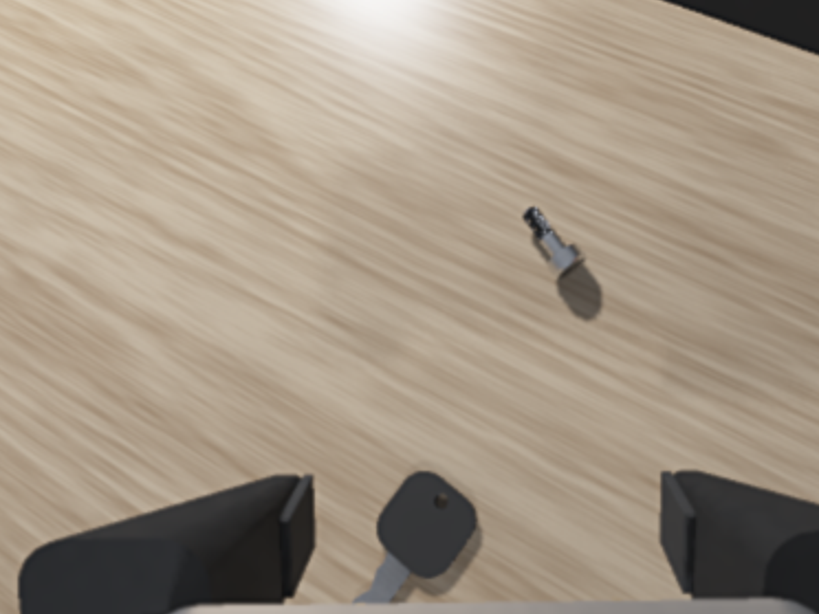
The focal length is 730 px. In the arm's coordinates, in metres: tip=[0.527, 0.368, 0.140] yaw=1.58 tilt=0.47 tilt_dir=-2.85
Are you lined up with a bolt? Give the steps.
Bolt: at (553, 245)
Where the gripper would land: (513, 503)
Error right in the picture ≈ 0.014 m
Error up in the picture ≈ 0.071 m
Picture right, in the arm's axes = (cos(yaw), sin(yaw)) = (cos(1.58), sin(1.58)) = (-0.009, 1.000)
Picture up, in the arm's axes = (-sin(yaw), cos(yaw)) = (-1.000, -0.009)
Move = error right × picture right + error up × picture up = 0.014 × (-0.009, 1.000) + 0.071 × (-1.000, -0.009) = (-0.071, 0.013) m
New position = tip + move = (0.527, 0.368) + (-0.071, 0.013) = (0.456, 0.381) m
Length of the move = √((-0.071)² + 0.013²) = 0.072 m
Lined up (within 0.02 m)? 0.072 ≥ 0.02, so no
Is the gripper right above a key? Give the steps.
Key: at (419, 533)
Where the gripper would land: (513, 503)
Error right in the picture ≈ -0.026 m
Error up in the picture ≈ -0.008 m
Picture right, in the arm's axes = (cos(yaw), sin(yaw)) = (cos(1.58), sin(1.58)) = (-0.009, 1.000)
Picture up, in the arm's axes = (-sin(yaw), cos(yaw)) = (-1.000, -0.009)
Move = error right × picture right + error up × picture up = -0.026 × (-0.009, 1.000) + (-0.008) × (-1.000, -0.009) = (0.008, -0.026) m
New position = tip + move = (0.527, 0.368) + (0.008, -0.026) = (0.535, 0.342) m
Length of the move = √(0.008² + (-0.026)²) = 0.027 m
Lined up (within 0.02 m)? 0.027 ≥ 0.02, so no
